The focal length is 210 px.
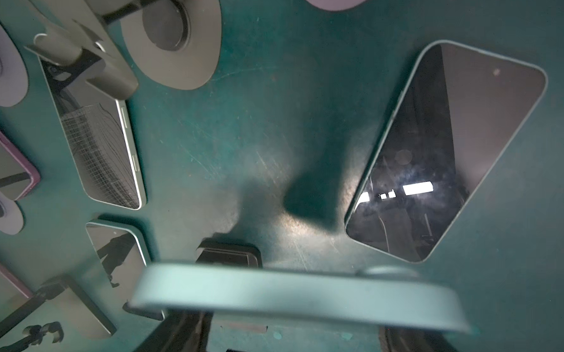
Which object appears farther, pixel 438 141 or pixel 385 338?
pixel 438 141

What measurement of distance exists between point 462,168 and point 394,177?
4.4 cm

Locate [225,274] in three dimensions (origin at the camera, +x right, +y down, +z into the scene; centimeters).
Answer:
(-1.6, 2.7, 6.3)

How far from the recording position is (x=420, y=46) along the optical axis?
129mm

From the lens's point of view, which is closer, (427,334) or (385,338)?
(427,334)

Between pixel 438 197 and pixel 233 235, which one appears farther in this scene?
pixel 233 235

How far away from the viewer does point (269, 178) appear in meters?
0.19

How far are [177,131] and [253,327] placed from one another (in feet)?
0.78

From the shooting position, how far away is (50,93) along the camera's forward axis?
216mm

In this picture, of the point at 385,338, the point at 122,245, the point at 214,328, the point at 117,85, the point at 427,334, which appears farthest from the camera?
the point at 214,328

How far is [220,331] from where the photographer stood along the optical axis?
295mm

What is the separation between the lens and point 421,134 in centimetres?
14.4

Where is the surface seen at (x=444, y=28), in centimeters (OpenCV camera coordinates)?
(9.9, -8.3, 12.2)

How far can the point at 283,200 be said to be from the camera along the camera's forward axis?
7.68 inches

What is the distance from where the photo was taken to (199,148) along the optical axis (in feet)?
0.65

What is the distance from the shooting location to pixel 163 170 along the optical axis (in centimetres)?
21.7

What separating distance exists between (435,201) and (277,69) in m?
0.15

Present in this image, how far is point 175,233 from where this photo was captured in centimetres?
24.6

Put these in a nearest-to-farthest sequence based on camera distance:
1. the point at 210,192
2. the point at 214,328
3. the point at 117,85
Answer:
the point at 117,85
the point at 210,192
the point at 214,328

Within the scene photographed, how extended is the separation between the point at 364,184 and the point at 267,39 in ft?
0.41

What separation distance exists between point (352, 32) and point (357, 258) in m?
0.17

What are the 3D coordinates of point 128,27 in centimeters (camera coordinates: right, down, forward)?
(-12.2, -11.1, 17.1)

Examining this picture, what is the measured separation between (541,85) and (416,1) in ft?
0.29
